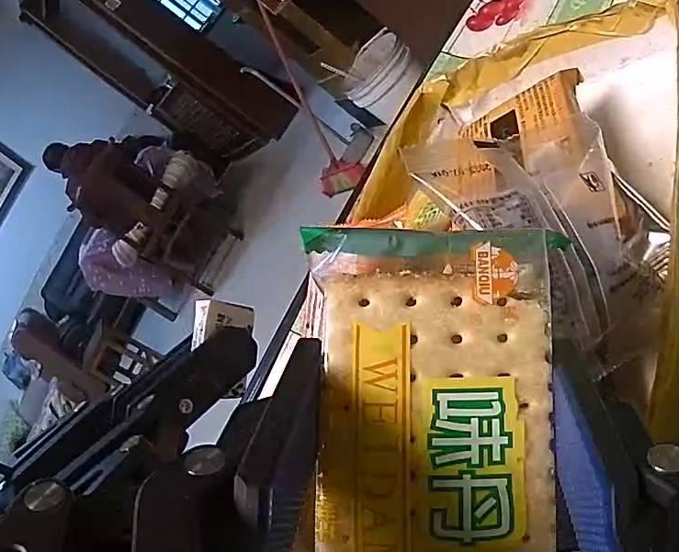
Q1. Is the green-and-yellow cracker pack at pixel (435, 448) farther from the camera than the surface at (157, 231), or is it the other way around?
A1. the surface at (157, 231)

Q2. Under 2 feet from the camera, the surface at (532, 121)? Reply YES or NO.
A2. YES

Q3. By what amount is the surface at (273, 261) deeper than the surface at (593, 528)?
A3. ~8.7 feet

Q4. What's the camera depth reading for the surface at (50, 276)?
A4. ~14.4 feet

Q5. distance from camera to the surface at (135, 343)?
A5. ~11.0 feet

